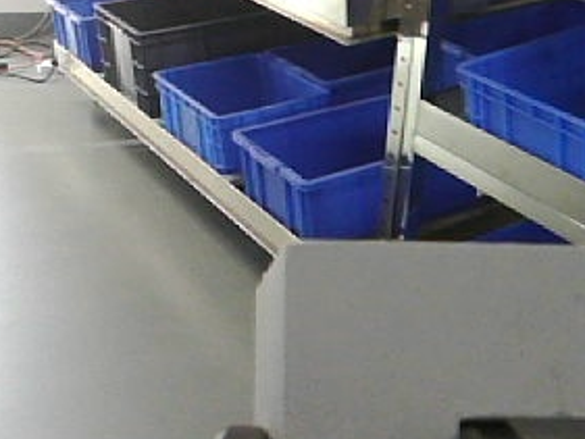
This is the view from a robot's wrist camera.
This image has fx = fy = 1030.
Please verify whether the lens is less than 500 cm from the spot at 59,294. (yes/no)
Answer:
Yes.
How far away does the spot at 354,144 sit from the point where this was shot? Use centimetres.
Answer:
About 244.8 cm from the camera.
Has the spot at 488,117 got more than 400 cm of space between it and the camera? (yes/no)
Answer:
No.
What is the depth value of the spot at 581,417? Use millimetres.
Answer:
110 mm or so.
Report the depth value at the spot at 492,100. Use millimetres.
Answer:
Somewhere near 1725 mm.
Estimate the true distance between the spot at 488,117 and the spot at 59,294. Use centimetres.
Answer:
Approximately 110.5 cm.
